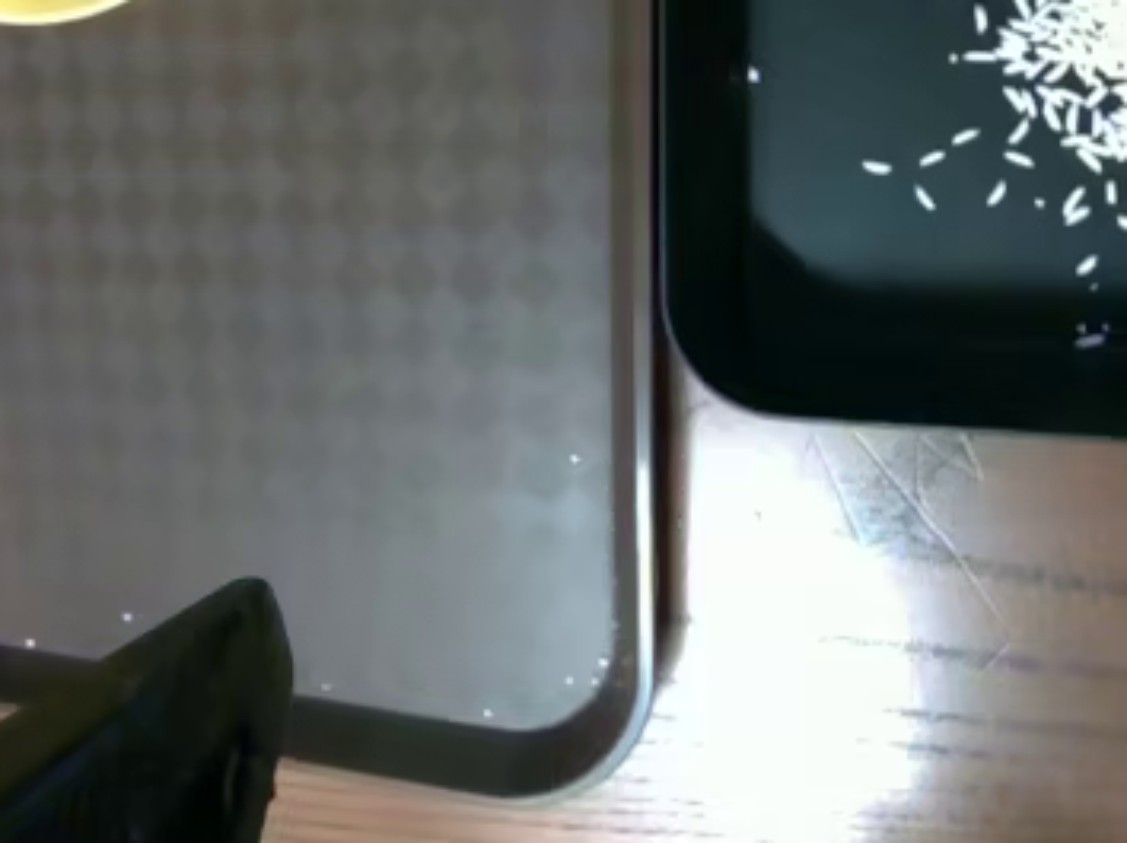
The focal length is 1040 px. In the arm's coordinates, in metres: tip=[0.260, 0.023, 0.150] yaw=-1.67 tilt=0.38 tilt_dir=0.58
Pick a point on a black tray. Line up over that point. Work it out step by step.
Black tray: at (870, 310)
Where the gripper would land: (856, 345)
Offset right in the image ~ 0.003 m
Offset up in the image ~ 0.008 m
Image right, in the arm's axes = (cos(yaw), sin(yaw)) = (cos(-1.67), sin(-1.67)) = (-0.099, -0.995)
Image up, in the arm's axes = (-sin(yaw), cos(yaw)) = (0.995, -0.099)
Move = offset right * image right + offset up * image up = 0.003 * (-0.099, -0.995) + 0.008 * (0.995, -0.099) = (0.008, -0.004) m
New position = tip + move = (0.260, 0.023) + (0.008, -0.004) = (0.268, 0.019) m
Length of the move = sqrt(0.008**2 + (-0.004)**2) = 0.009 m
Lined up already (within 0.02 m)? 0.009 < 0.02, so yes
